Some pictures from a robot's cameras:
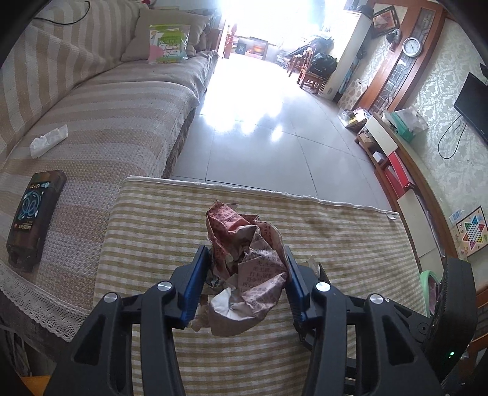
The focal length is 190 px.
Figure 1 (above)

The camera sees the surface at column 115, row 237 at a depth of 6.3 inches.
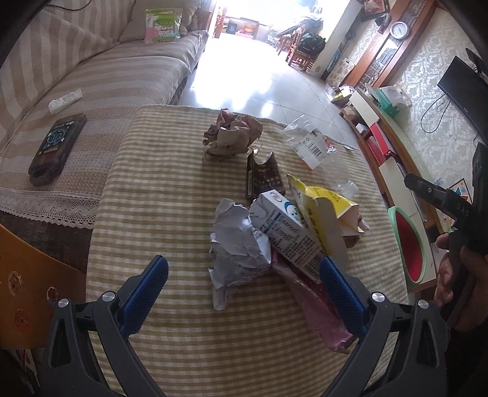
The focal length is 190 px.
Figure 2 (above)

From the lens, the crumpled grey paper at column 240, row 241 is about 6.2 inches away.
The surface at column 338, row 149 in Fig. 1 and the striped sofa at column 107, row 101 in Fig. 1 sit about 62.1 inches from each other.
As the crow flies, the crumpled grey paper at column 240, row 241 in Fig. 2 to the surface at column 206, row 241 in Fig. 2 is 2.4 inches.
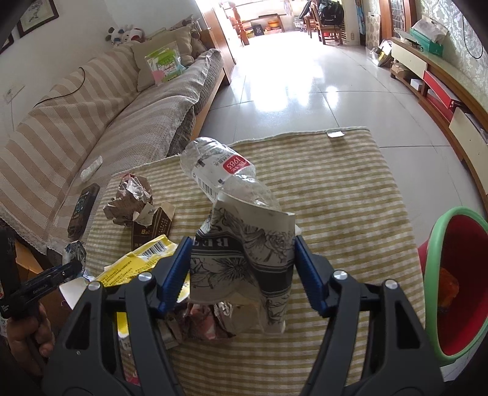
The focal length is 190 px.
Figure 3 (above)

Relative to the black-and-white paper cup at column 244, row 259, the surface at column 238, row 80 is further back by 57.5 inches.
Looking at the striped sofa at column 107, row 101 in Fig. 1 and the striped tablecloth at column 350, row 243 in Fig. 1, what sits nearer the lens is the striped tablecloth.
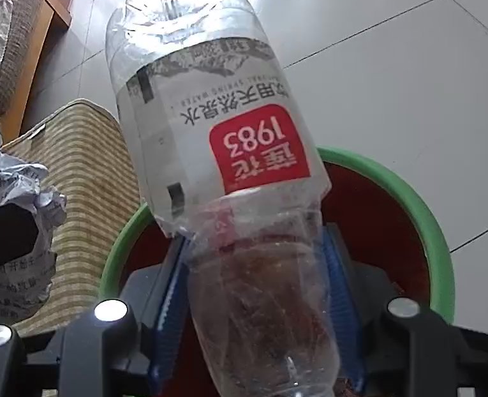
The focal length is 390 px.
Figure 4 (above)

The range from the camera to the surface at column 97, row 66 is 52.9 inches.
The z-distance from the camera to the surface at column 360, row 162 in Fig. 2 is 15.8 inches.
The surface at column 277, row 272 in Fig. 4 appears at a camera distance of 3.9 inches.
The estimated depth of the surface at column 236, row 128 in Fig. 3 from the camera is 42.7 inches.
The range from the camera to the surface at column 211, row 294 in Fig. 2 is 6.9 inches.
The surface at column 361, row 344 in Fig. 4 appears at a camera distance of 3.1 inches.
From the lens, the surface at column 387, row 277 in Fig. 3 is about 5.1 inches away.
